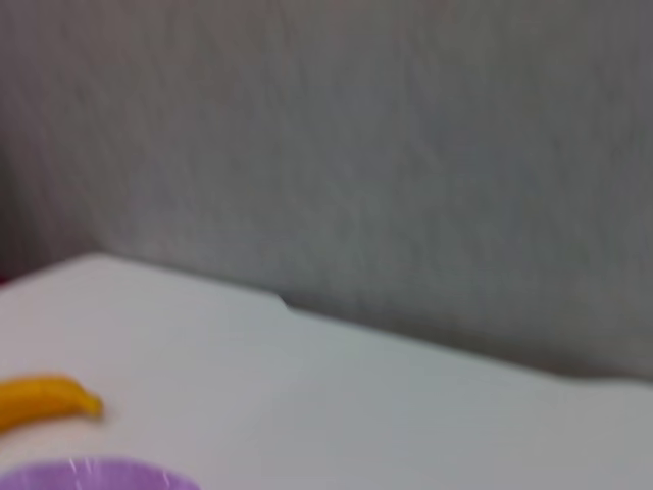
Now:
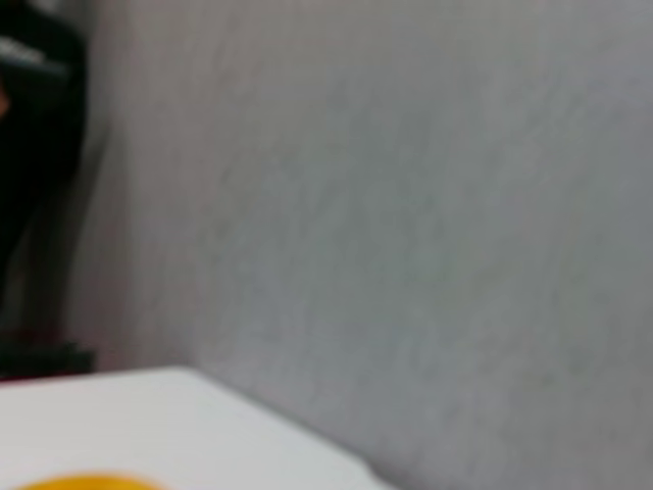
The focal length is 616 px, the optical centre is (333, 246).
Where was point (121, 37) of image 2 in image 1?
out of view
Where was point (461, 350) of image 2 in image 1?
[345, 155]
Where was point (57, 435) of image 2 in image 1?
out of view
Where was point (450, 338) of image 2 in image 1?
[332, 146]
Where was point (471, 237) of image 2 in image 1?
[325, 31]
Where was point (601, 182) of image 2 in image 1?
out of view
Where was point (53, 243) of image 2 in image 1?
out of view
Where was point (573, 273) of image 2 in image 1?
[429, 41]
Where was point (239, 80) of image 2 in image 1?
out of view
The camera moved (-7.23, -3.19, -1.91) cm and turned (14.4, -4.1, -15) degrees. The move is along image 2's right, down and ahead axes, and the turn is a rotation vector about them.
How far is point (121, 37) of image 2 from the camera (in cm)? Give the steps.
In image 1: out of view, so can't triangulate
Depth by eye ≈ 117.1 cm
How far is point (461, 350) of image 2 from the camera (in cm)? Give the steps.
In image 1: (345, 155)
Lens distortion: small
Corrected for the turn = (345, 155) rotated by (-14.4, 4.1, 15) degrees = (392, 321)
Shift in x = 392 − 461 = -69 px
Pixels from centre = 392 − 333 = 59 px
Depth = (focal length × move right − pixels from centre × move ahead) ÷ shift = (616 × (-7.23) − 59 × (-1.91)) ÷ (-69) = (-4453.68 − (-112.69)) ÷ (-69) = -4340.99 ÷ (-69) = 62.9 cm
